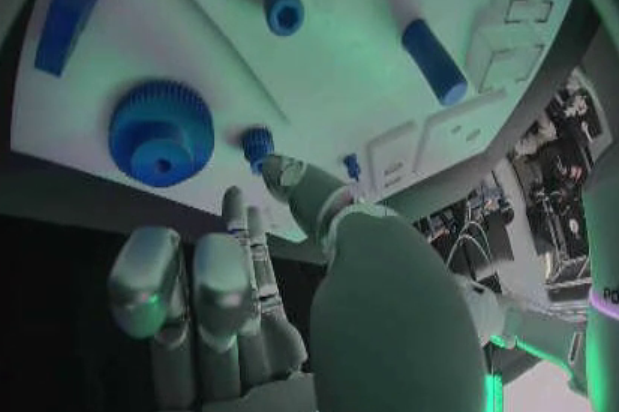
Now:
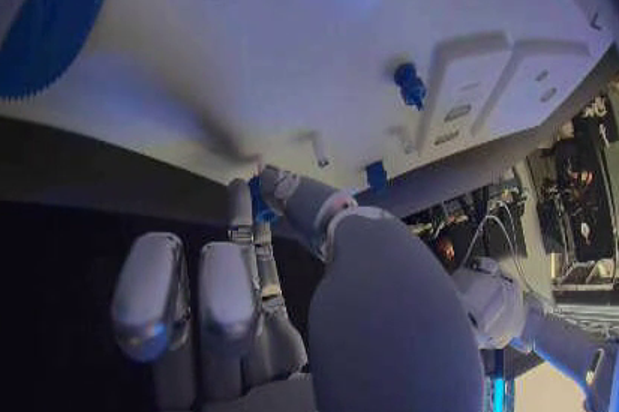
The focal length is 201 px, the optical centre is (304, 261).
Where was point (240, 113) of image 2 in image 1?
[259, 191]
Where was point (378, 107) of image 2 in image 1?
[337, 176]
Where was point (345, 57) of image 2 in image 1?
[313, 161]
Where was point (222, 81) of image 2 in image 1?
[251, 180]
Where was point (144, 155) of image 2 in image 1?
[203, 211]
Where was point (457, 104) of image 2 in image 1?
[391, 164]
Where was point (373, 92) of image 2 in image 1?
[332, 171]
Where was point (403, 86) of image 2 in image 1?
[348, 168]
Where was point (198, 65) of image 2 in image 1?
[241, 174]
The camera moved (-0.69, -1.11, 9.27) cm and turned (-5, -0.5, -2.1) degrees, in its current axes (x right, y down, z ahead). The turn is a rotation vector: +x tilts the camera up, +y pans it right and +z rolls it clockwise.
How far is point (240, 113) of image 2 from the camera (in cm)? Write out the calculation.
Same point in image 1: (259, 191)
Lens distortion: too large to triangulate
Depth ~ 9.0 cm
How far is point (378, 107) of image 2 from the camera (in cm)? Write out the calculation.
Same point in image 1: (337, 176)
Lens distortion: too large to triangulate
Depth ~ 11.2 cm
